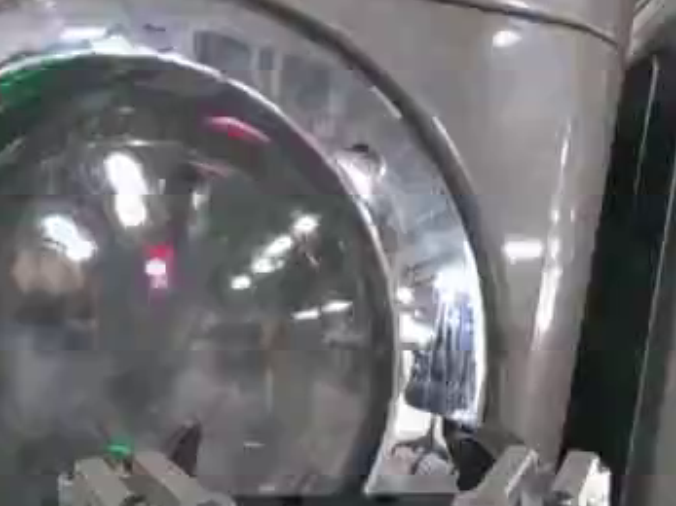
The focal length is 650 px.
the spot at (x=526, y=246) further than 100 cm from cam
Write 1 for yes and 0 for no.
0

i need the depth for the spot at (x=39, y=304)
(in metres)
approximately 0.506 m

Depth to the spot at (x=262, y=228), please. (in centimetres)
approximately 50.8 cm

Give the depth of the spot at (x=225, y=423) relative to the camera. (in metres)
approximately 0.493 m

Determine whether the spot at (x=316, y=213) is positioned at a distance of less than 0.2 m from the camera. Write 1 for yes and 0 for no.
0

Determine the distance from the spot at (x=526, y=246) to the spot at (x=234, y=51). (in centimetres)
approximately 25.4 cm

